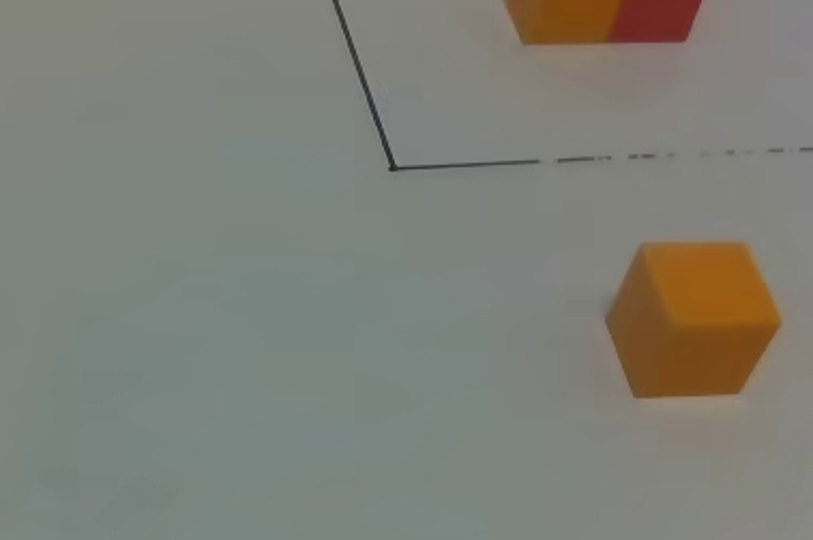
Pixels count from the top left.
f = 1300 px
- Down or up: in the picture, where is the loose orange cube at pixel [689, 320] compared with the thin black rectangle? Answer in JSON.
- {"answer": "down"}
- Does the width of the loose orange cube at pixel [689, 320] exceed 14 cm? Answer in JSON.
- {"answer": false}
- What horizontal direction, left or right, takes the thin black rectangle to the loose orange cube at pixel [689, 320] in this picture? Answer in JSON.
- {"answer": "right"}
